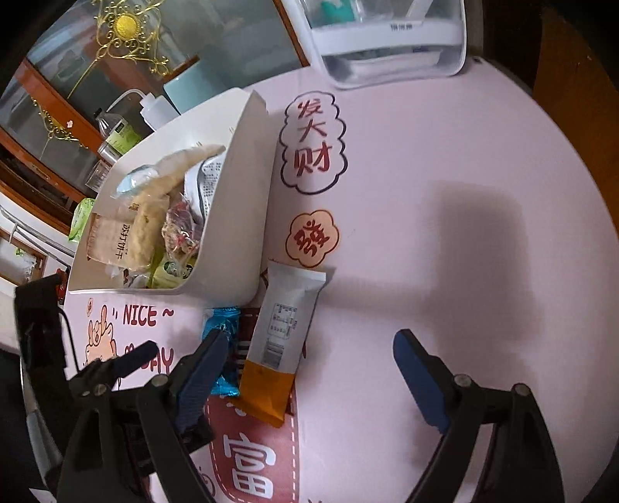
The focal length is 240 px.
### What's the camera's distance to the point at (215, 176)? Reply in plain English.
Approximately 7.9 in.

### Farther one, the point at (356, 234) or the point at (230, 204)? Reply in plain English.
The point at (356, 234), I'd say.

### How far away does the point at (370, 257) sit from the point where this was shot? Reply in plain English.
Maybe 7.5 in.

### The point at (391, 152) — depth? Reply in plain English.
Roughly 8.7 in from the viewpoint.

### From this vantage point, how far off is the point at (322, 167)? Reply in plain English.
It's 9.4 in away.

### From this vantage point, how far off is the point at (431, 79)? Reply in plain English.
Depth: 10.0 in.

